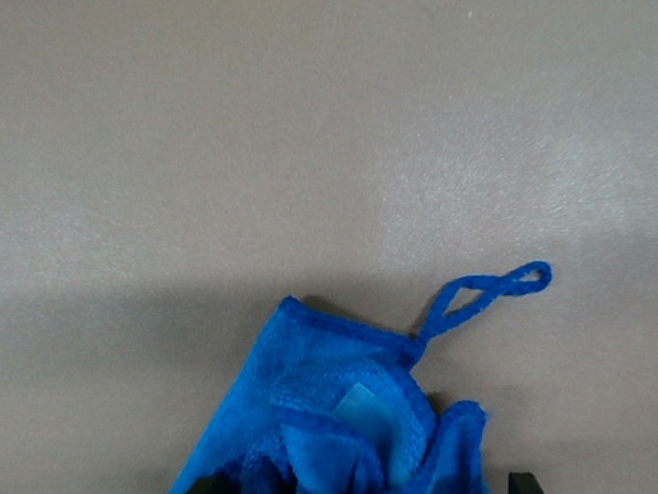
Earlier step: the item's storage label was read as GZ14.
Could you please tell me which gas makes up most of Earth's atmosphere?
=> Nitrogen makes up most of Earth's atmosphere.
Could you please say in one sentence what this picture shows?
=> The picture shows a crumpled blue cloth with a twisted hanging loop at one corner, lying on a plain surface.
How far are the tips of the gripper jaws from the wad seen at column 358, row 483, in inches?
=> Approx. 1.2 inches.
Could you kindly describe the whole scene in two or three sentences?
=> A bunched-up blue fabric item sits at the bottom of the view, with a cord loop sticking out to the upper right and a paler patch among its folds. The rest of the view is mostly empty greyish-beige surface with soft shadows and glare. Small dark parts, probably the gripper's tips, show at the bottom edge.
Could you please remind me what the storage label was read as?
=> The storage label was read as GZ14.
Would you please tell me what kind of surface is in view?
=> It is a plain, smooth, greyish-beige surface with a slight sheen.
